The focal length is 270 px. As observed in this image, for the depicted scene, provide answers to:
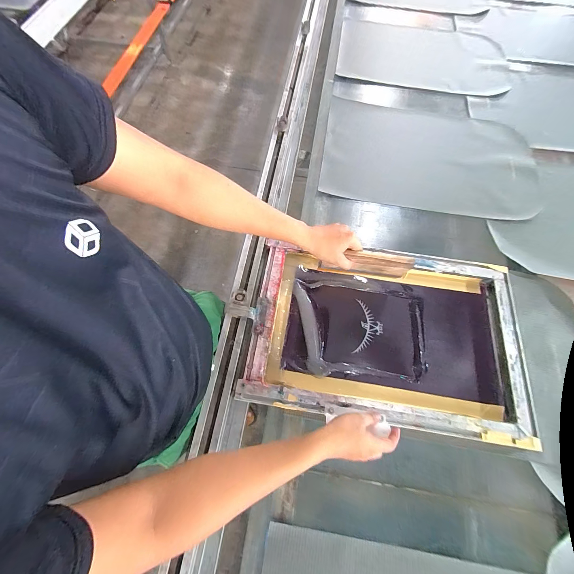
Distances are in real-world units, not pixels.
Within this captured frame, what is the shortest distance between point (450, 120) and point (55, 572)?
1.243 metres

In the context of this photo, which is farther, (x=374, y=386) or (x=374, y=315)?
(x=374, y=315)

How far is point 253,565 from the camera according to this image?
456 millimetres

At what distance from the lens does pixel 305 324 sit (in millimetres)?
624

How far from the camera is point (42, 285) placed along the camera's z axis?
0.186 meters

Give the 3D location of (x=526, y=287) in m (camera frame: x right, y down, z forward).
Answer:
(0.576, 0.000, 0.650)

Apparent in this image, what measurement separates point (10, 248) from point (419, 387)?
0.647m

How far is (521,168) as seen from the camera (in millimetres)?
792

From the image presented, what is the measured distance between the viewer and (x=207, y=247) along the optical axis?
5.123 ft

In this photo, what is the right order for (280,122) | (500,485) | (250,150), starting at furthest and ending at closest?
(250,150) > (280,122) > (500,485)

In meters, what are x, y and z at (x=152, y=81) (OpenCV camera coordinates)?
(-0.985, -1.507, 1.981)

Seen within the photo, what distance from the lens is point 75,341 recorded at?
20.7 cm

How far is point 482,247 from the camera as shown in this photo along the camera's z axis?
27.56 inches

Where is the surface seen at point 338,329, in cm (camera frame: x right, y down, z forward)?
(11.9, 9.9, 62.3)

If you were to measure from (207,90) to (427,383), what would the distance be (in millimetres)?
2371

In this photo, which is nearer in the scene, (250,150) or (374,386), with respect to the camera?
(374,386)

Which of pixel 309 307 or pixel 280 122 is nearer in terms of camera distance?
pixel 309 307

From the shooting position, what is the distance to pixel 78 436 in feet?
0.696

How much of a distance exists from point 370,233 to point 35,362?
69.5cm

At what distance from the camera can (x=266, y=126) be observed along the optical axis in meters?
1.908

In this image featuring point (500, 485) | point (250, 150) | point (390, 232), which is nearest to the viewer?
point (500, 485)

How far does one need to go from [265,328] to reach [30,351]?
0.432 m

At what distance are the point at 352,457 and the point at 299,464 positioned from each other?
10.9cm
